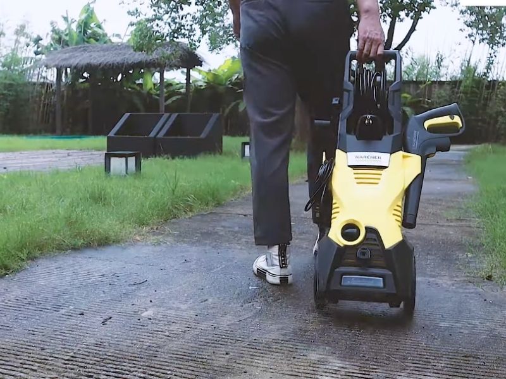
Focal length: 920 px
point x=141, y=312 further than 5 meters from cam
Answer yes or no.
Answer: no
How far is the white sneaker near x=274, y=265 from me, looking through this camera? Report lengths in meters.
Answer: The camera sees the white sneaker near x=274, y=265 at a depth of 3.27 meters.
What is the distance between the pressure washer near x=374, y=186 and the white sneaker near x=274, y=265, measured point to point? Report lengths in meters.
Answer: Measured in 3D, the distance from the pressure washer near x=374, y=186 to the white sneaker near x=274, y=265 is 0.61 meters.
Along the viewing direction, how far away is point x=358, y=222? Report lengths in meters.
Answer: The distance from the camera to point x=358, y=222 is 2.78 meters.
